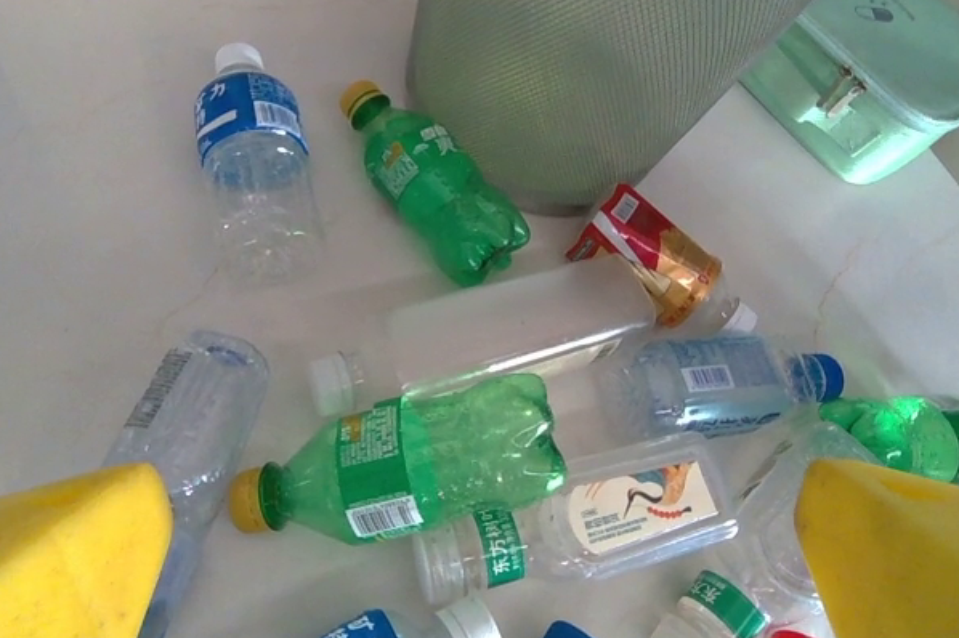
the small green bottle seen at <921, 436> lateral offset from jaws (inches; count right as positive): 11
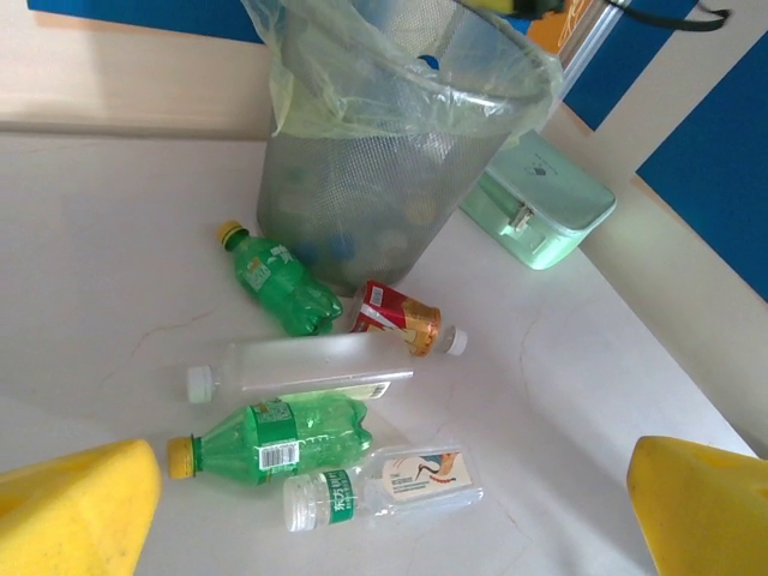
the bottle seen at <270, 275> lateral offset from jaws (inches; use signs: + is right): -5
